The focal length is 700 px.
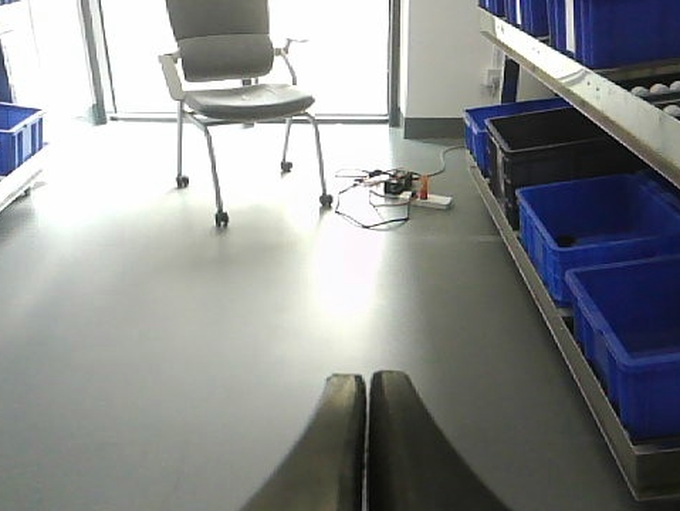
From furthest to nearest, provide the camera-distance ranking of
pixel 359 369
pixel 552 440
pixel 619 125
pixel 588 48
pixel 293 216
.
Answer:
1. pixel 293 216
2. pixel 359 369
3. pixel 552 440
4. pixel 588 48
5. pixel 619 125

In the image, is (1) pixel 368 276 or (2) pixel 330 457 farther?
(1) pixel 368 276

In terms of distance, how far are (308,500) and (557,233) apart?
6.461 ft

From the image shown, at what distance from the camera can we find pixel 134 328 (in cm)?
203.5

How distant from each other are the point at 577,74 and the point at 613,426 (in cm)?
71.2

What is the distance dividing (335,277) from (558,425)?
93.2 cm

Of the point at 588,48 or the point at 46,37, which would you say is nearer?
the point at 588,48

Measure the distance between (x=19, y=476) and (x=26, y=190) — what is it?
1.864 m

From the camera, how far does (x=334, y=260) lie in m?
2.415

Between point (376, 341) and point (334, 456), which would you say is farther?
point (376, 341)

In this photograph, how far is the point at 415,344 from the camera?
1.924m

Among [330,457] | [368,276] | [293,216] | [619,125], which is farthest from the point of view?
[293,216]

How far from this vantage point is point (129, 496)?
4.720 ft

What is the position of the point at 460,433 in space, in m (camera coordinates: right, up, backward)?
(0.272, -0.403, -1.581)

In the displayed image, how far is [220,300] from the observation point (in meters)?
2.183

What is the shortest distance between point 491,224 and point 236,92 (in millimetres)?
1146

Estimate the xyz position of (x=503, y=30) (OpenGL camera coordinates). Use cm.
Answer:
(50.3, 69.3, -215.1)

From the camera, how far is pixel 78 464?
152.5 centimetres

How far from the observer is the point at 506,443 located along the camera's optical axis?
154.4cm

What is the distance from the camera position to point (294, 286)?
2.251m

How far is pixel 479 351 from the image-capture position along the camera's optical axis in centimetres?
188.4

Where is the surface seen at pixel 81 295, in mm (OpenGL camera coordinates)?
(-796, -126, -2214)

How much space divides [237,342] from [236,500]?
1.940 feet
